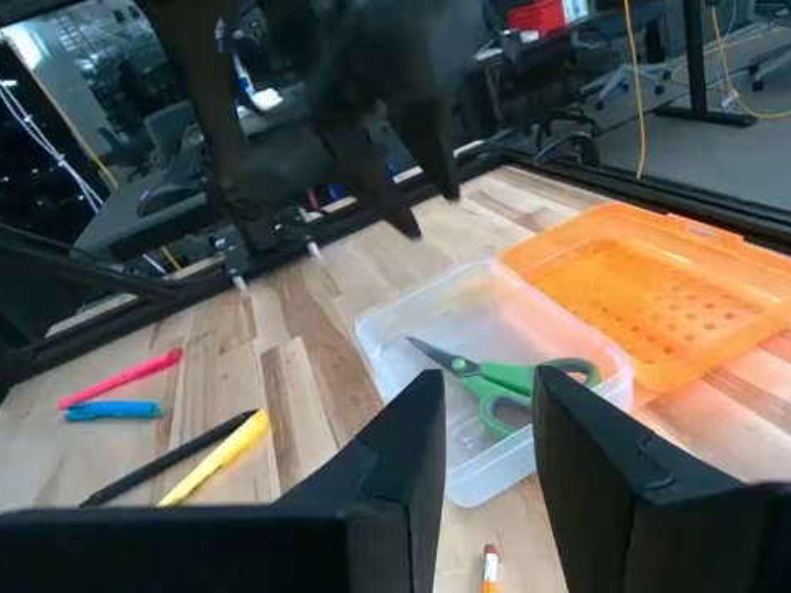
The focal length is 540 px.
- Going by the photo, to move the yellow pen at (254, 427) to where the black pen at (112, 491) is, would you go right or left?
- Left.
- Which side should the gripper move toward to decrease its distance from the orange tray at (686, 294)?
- Right.
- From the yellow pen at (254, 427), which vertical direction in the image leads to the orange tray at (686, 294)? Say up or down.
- Up.
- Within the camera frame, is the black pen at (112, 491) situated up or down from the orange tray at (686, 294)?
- Down.
